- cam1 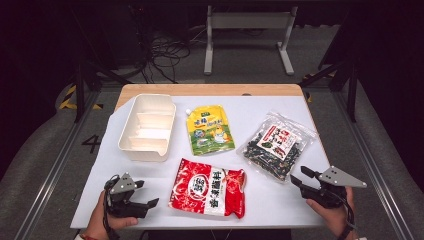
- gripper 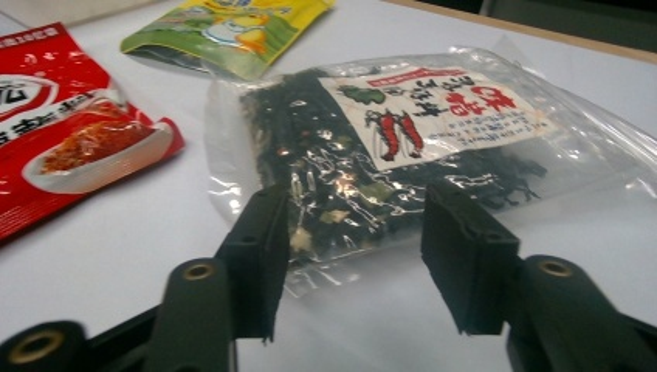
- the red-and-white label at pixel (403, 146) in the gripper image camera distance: 7.0 inches
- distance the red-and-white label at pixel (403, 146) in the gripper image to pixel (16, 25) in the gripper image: 16.6 inches
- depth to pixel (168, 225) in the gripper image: 7.1 inches
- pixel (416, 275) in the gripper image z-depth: 6.5 inches
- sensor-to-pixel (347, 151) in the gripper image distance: 7.0 inches
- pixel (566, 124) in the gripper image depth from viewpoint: 7.9 inches
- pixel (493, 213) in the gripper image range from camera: 6.7 inches
